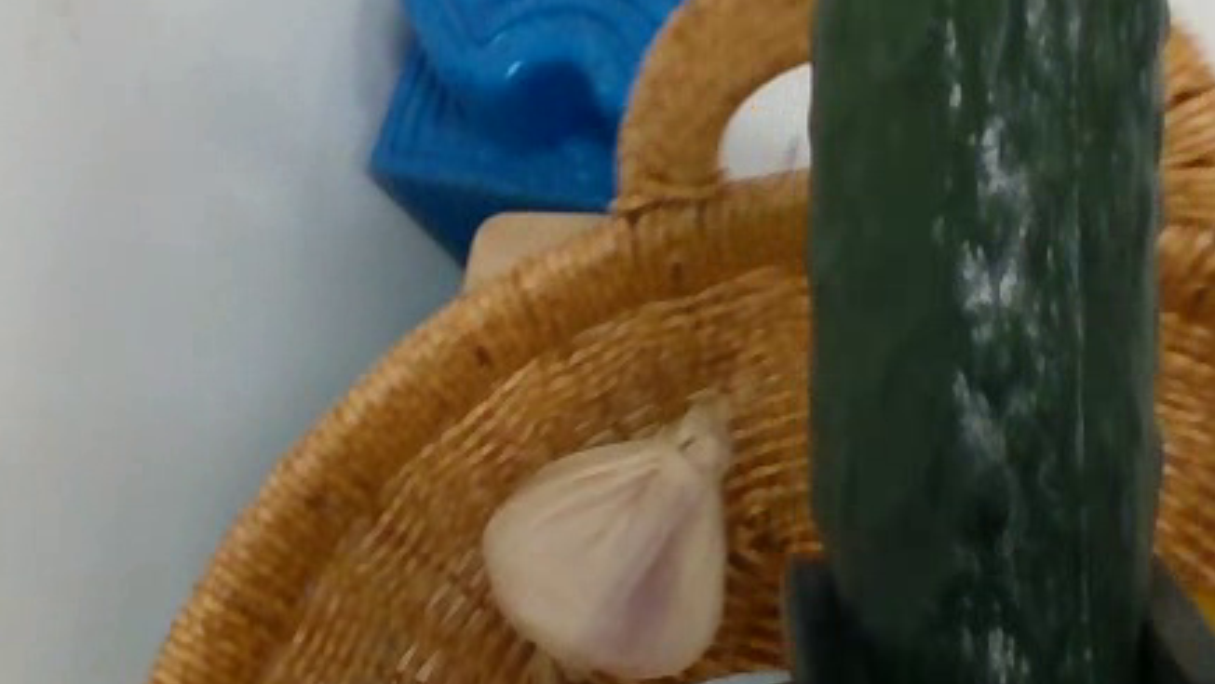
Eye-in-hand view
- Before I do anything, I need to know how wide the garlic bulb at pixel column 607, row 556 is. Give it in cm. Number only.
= 4.8
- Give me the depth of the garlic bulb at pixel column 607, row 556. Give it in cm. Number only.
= 32.0
